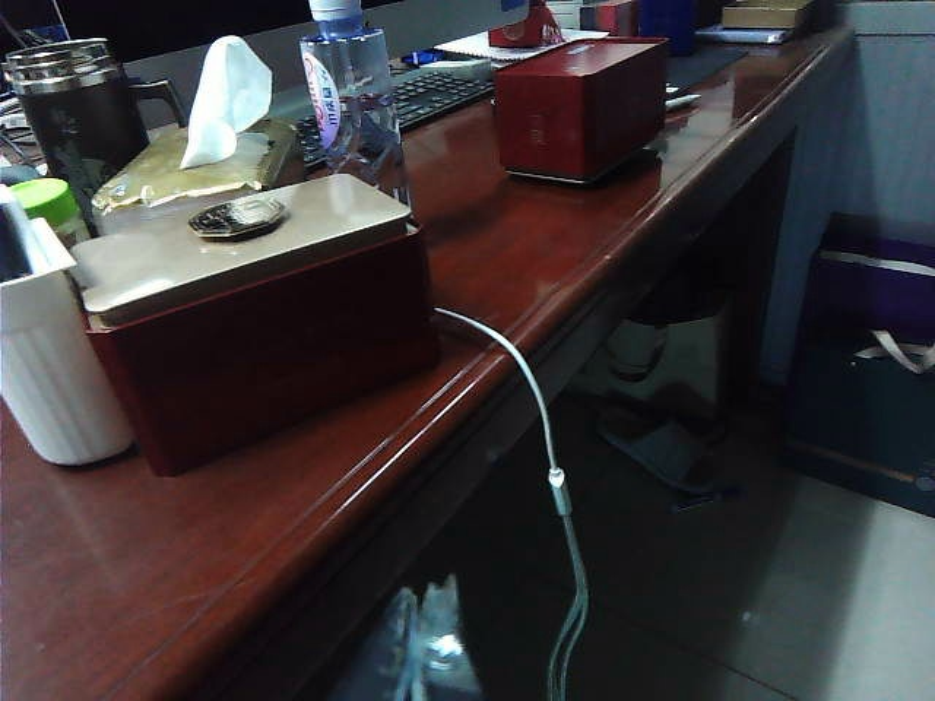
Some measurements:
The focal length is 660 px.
How far forward until the jaws are level with the white ribbed pen holder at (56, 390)? Give it in millimetres.
181 mm.
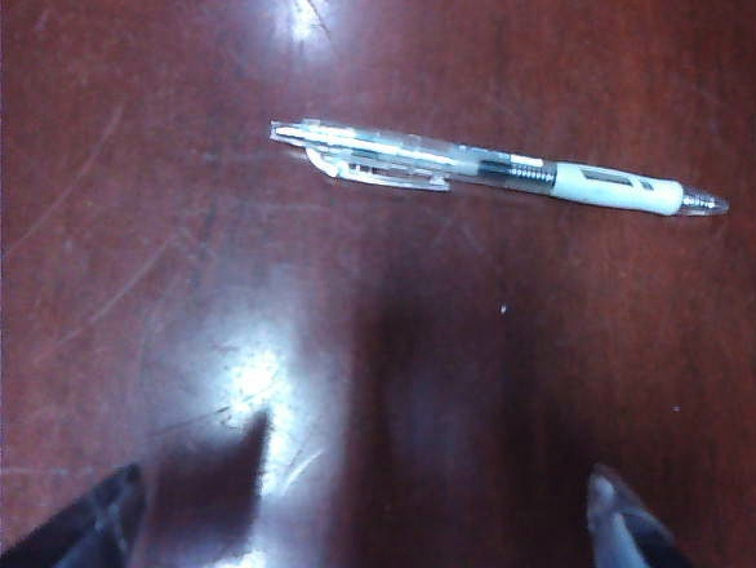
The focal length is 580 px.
How far forward until the jaws are level with the silver pen at (368, 155)? Give it in millimetres.
106 mm.
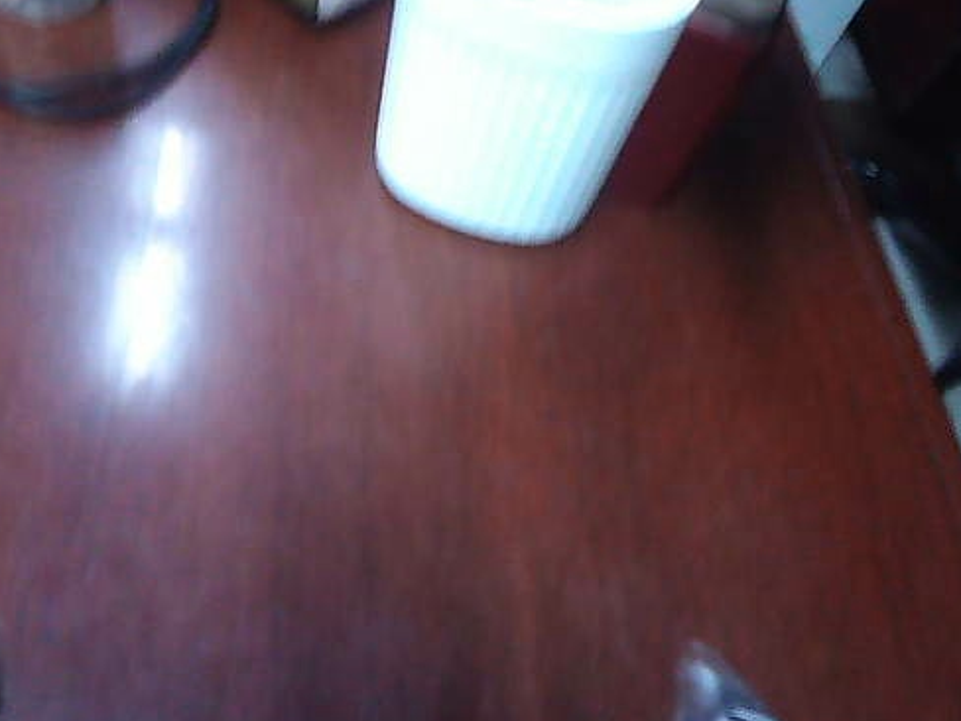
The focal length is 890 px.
How far forward until the jaws are level with the white ribbed pen holder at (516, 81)? Give it in millimetres.
203 mm.
